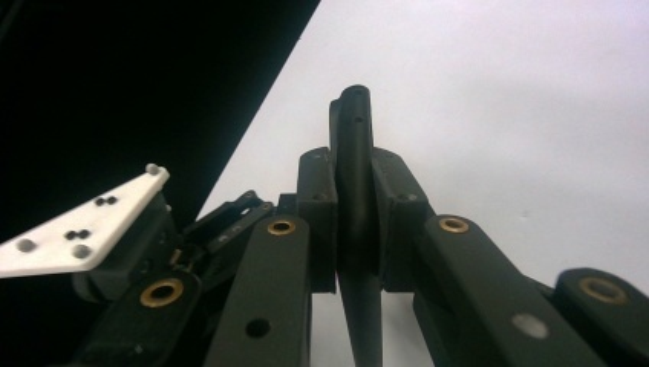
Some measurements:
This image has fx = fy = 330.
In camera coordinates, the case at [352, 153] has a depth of 10.3 centimeters.
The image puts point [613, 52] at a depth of 21.3 centimeters.
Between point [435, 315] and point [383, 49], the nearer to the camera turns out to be point [435, 315].
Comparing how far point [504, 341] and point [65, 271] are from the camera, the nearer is point [504, 341].
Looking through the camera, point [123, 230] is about 16.5 centimeters away.
